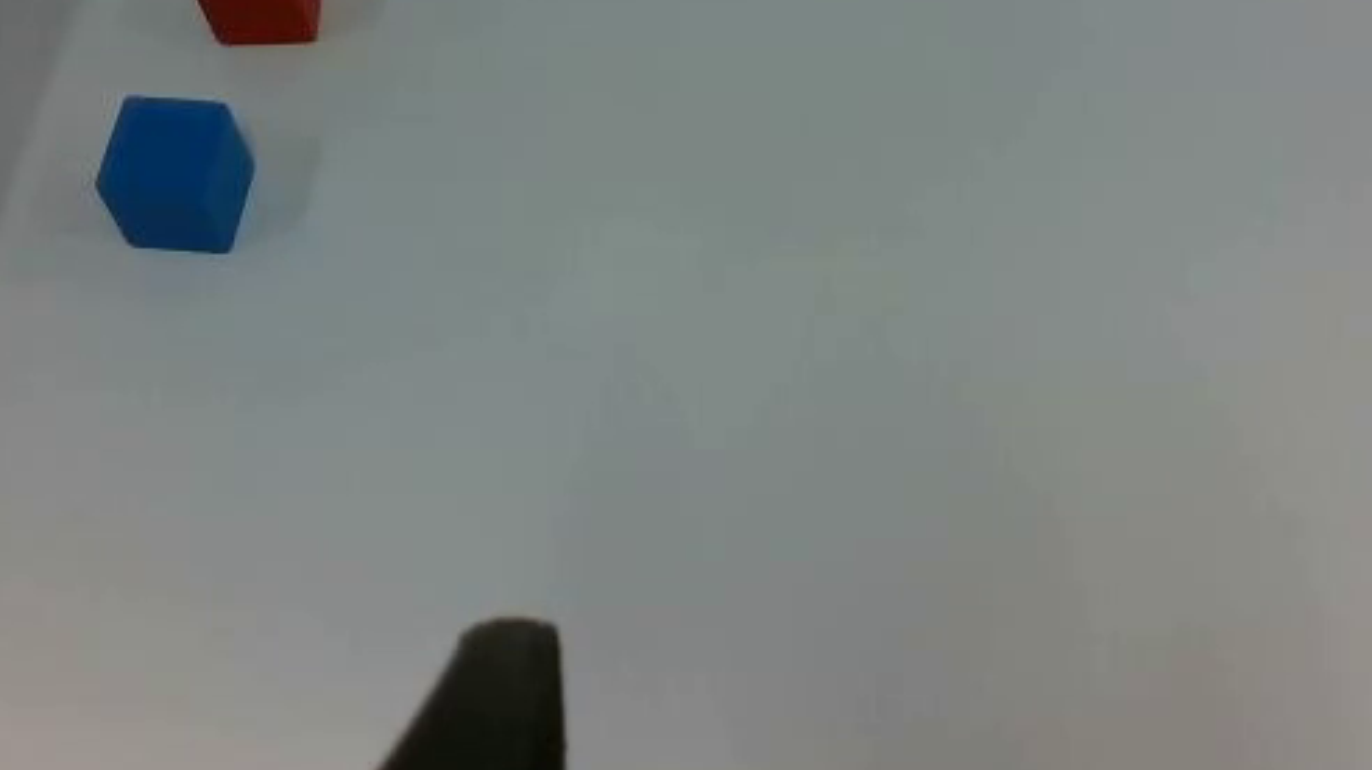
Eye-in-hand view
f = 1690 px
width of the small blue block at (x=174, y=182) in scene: 4.0 cm
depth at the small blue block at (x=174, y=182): 44.1 cm
